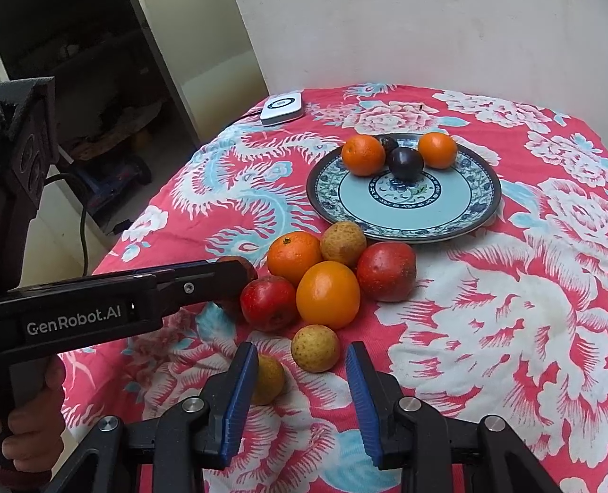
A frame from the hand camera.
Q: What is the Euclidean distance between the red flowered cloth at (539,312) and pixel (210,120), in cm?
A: Roughly 164.3 cm.
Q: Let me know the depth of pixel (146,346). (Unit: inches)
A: It's about 6.6 in away.
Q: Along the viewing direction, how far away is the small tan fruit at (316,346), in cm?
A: The camera is 12.2 cm from the small tan fruit at (316,346).
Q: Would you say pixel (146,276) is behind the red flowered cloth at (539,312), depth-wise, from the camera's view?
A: No
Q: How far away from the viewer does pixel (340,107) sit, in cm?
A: I'd say 37.3 cm.
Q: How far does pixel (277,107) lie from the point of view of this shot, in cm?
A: The camera is 38.4 cm from pixel (277,107).
